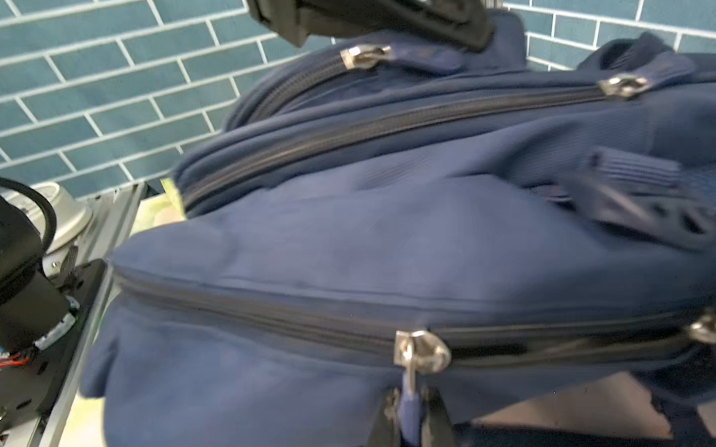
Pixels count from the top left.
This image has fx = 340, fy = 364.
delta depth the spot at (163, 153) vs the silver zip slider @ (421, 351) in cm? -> About 57.5 cm.
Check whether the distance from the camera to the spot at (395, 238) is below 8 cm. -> Nope.
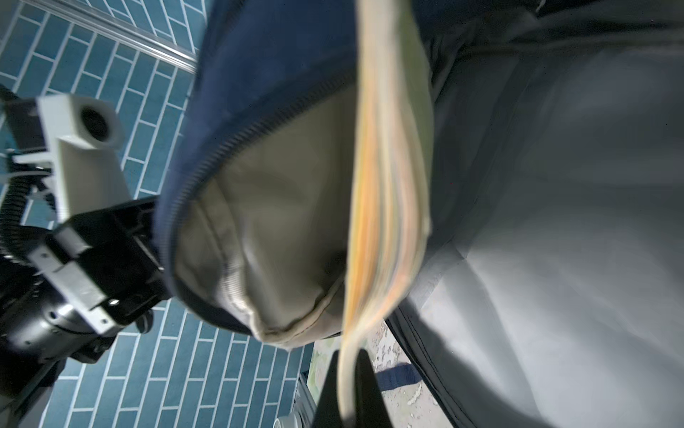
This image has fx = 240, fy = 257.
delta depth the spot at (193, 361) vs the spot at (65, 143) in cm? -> About 48.6 cm.
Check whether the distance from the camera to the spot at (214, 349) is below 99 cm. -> Yep.
